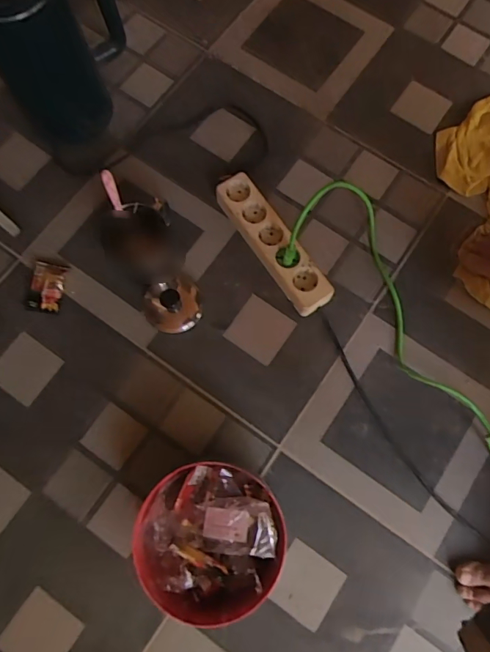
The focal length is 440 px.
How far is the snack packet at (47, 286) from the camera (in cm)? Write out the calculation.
Edge pixels: (52, 261), (40, 311)
Physical size ~ 7.9 cm
Size in the image = sqrt((52 - 40)**2 + (311 - 261)**2) = 51 px
Depth = focal length * physical size / size in the image = 440 * 7.9 / 51 = 68.2 cm
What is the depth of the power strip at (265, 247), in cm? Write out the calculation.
Edge pixels: (226, 178), (321, 307)
Physical size ~ 25.5 cm
Size in the image = sqrt((321 - 226)**2 + (307 - 178)**2) = 160 px
Depth = focal length * physical size / size in the image = 440 * 25.5 / 160 = 70.1 cm
